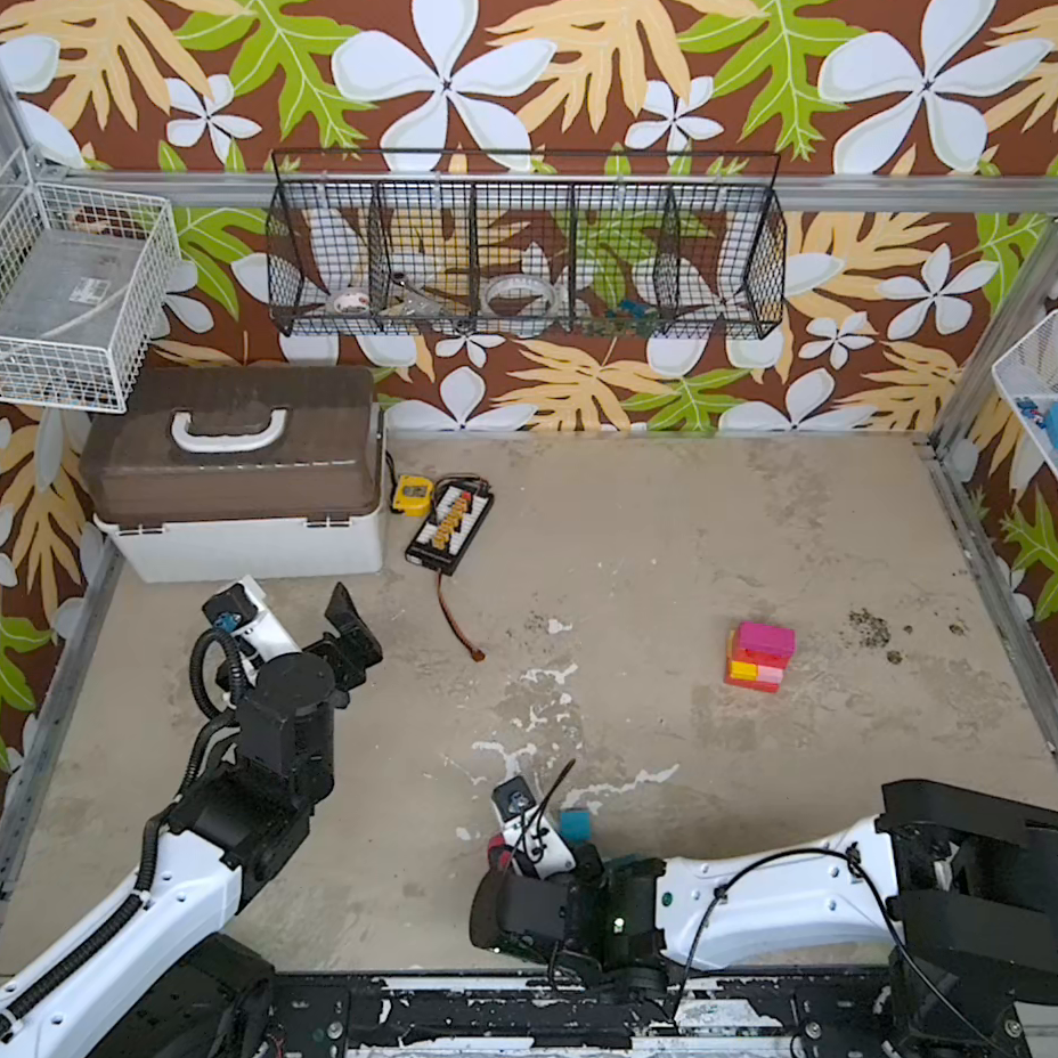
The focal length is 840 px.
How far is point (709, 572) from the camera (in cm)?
108.6
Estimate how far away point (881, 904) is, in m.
0.457
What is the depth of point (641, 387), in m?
1.203
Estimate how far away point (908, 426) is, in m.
1.269
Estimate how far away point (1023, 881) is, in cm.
46.5
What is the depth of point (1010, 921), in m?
0.438
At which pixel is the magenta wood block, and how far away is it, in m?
(771, 660), 0.940 m
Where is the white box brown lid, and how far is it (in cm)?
(302, 462), 89.0 cm
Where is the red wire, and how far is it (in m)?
(477, 652), 1.001 m
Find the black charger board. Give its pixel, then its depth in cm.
(463, 502), 112.8 cm
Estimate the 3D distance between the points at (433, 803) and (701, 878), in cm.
41.0
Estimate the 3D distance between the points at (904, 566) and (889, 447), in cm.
22.8
